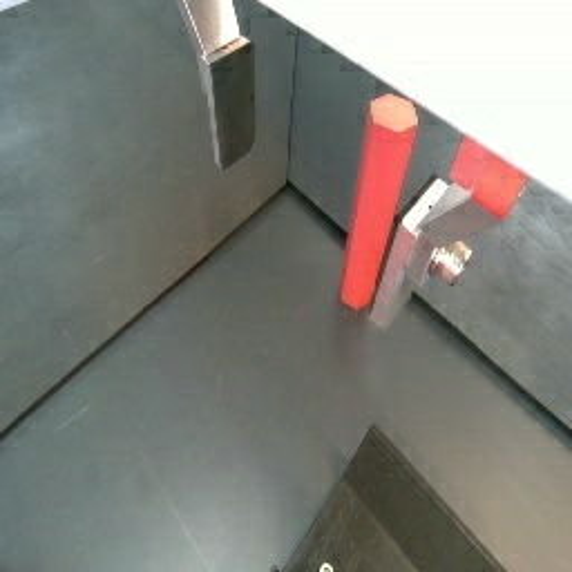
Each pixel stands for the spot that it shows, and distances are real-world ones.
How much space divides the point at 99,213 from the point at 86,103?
7.1 cm

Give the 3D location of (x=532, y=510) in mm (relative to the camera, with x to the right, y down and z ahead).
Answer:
(190, 125, 259)

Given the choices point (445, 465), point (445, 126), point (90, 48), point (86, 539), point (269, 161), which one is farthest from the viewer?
point (269, 161)

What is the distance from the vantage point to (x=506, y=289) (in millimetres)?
298

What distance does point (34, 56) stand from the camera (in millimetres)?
281

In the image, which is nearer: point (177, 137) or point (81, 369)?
point (81, 369)

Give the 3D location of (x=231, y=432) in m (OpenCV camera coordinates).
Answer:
(-0.039, 0.089, 0.288)

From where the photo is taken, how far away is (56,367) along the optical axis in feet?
0.98

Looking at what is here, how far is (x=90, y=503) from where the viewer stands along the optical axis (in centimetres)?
26.3

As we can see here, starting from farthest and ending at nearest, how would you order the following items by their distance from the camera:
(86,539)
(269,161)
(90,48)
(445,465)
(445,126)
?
(269,161)
(445,126)
(90,48)
(445,465)
(86,539)

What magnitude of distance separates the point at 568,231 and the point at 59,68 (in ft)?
1.41

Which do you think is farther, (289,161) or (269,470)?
(289,161)

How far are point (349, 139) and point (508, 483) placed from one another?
27.4 centimetres

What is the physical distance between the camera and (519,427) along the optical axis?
28.7 centimetres

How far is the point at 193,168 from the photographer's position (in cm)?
35.1

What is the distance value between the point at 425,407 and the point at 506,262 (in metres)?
0.12

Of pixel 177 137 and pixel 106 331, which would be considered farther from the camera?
pixel 177 137

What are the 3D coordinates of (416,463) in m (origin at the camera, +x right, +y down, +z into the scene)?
(0.109, 0.104, 0.275)

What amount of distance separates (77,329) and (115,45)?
192 mm

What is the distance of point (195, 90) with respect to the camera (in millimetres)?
349

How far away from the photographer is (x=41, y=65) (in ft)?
0.93

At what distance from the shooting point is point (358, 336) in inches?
12.89

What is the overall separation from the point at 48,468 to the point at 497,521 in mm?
345
